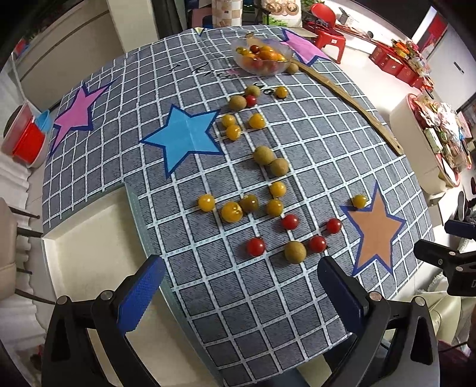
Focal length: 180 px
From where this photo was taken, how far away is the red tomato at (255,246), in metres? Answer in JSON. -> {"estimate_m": 0.202}
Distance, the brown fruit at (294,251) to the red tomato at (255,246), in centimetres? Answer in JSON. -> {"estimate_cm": 4.5}
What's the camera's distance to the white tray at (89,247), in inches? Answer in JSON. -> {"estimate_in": 7.7}
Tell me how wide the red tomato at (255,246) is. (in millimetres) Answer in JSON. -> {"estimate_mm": 23}
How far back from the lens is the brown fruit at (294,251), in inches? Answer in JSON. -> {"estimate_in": 7.7}
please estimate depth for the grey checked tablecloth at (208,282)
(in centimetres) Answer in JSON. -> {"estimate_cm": 20.3}
